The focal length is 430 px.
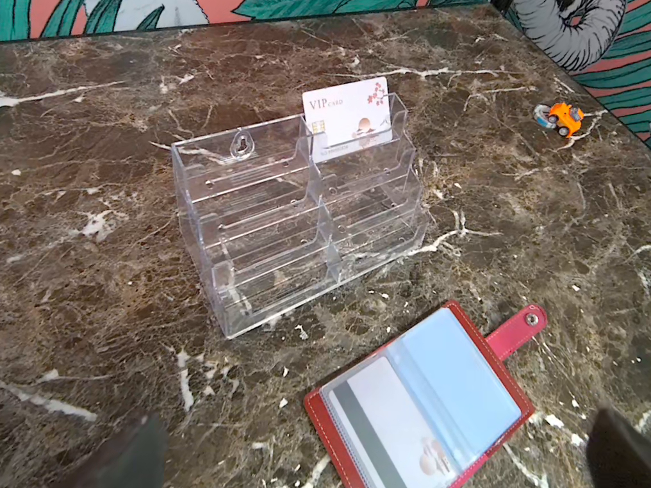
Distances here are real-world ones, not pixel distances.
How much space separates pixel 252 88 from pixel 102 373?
313 mm

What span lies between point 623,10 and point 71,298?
0.830 m

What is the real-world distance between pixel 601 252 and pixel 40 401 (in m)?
0.522

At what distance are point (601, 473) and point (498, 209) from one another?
1.347ft

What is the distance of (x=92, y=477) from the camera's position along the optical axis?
0.085 metres

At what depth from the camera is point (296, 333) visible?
0.357m

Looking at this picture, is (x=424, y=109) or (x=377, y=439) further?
(x=424, y=109)

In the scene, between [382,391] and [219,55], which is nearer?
[382,391]

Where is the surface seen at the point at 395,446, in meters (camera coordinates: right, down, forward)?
(0.051, 0.131, 0.316)

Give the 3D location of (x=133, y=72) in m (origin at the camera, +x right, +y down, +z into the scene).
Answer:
(-0.204, -0.175, 0.475)

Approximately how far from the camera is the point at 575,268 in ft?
1.446

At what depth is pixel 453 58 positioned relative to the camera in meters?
0.616

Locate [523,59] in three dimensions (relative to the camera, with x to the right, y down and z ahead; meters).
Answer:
(0.331, -0.289, 0.659)

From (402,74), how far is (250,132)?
1.053 feet

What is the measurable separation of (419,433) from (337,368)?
7.4 centimetres

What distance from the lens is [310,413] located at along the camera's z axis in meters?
0.320

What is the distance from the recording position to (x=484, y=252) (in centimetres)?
43.1

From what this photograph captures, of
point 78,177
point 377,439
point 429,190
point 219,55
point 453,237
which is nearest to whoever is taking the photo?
point 377,439

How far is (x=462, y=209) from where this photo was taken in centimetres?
45.8

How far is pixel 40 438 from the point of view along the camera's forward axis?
297mm

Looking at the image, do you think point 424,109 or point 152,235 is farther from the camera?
point 424,109

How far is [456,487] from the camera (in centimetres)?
31.5

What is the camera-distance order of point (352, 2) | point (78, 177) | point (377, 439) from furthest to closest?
1. point (352, 2)
2. point (78, 177)
3. point (377, 439)
